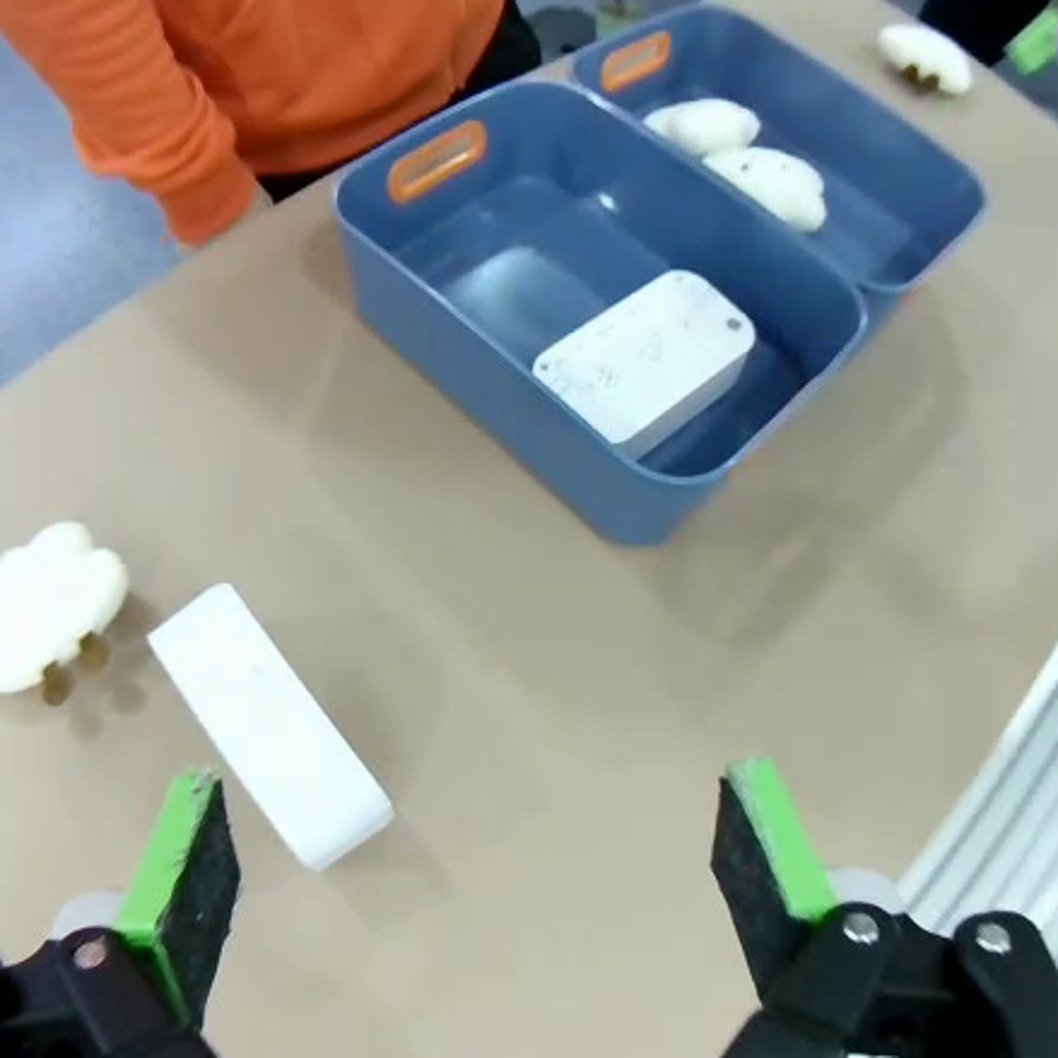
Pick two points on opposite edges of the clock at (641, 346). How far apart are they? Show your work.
True span ~ 7.9 cm
Endpoints: (610, 306), (693, 415)
Apparent span = sqrt((693 - 610)**2 + (415 - 306)**2) = 137 px
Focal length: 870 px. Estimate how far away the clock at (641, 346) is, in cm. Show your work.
Distance from the camera = focal length * true span / apparent span = 870 * 7.9 / 137 = 50.2 cm
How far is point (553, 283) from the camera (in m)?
0.56
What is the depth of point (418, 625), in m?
0.47
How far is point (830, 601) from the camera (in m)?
0.49
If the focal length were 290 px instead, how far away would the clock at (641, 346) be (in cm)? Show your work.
Distance from the camera = focal length * true span / apparent span = 290 * 7.9 / 137 = 16.7 cm
